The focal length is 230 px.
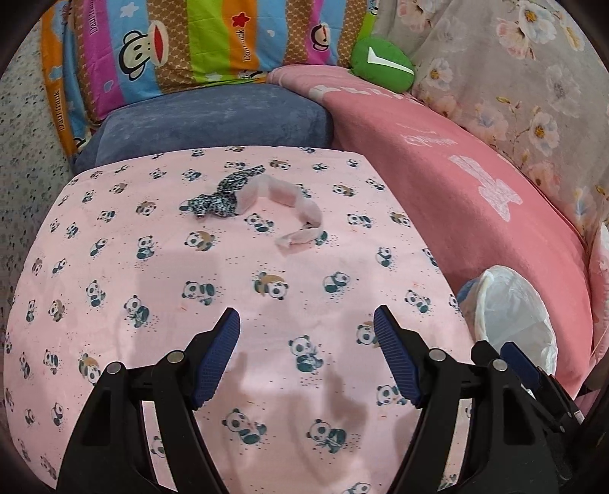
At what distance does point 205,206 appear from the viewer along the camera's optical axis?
268 millimetres

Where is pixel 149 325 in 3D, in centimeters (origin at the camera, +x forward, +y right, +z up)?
(18.4, -15.4, -7.8)

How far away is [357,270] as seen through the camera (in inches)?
10.57

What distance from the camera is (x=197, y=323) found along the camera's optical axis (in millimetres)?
198

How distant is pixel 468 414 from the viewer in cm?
16.3

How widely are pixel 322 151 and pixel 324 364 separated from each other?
1.279 ft

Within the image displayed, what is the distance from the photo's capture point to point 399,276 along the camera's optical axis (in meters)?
0.273

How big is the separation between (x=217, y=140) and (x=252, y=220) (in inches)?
14.38

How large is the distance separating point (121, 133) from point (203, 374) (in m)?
0.650

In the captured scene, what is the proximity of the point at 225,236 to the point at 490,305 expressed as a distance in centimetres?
49.8

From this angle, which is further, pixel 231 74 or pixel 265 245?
pixel 231 74

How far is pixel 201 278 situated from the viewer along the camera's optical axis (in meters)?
0.228

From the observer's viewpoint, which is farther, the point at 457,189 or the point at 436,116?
the point at 436,116

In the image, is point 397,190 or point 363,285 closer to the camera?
point 363,285

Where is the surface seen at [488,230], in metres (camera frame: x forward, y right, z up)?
(0.363, 0.367, 0.034)

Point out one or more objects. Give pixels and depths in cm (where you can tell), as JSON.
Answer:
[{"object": "green round cushion", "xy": [383, 63], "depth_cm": 85.8}, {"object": "pink blanket", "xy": [457, 182], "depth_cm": 40.7}, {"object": "black-and-white speckled wrapper", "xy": [221, 196], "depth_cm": 28.1}, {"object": "crumpled clear plastic wrapper", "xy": [308, 209]}, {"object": "striped monkey-print pillow", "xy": [183, 42]}, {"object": "panda-print pink table", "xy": [190, 285], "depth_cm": 22.0}]

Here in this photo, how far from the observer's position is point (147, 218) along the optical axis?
26.3 cm

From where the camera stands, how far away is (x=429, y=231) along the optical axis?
49.0 cm
